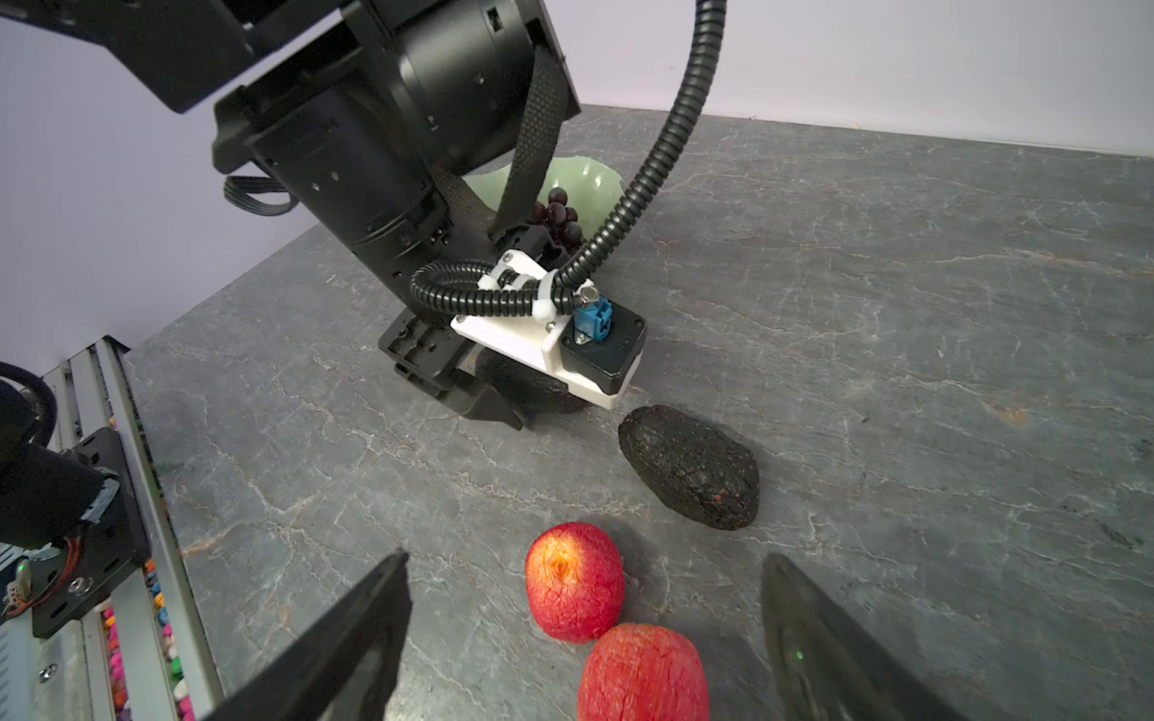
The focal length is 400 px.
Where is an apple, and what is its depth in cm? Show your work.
Location: (574, 580)
Opposite edges: (526, 588), (624, 578)
Apparent span = √((624 − 526)² + (588 − 578)²) = 99 px
Physical span ≈ 4.9 cm
Depth = focal length × physical span ÷ apparent span = 400 × 4.9 ÷ 99 = 19.8 cm
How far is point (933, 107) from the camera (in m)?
0.43
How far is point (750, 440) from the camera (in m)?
0.27
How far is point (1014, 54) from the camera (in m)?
0.37
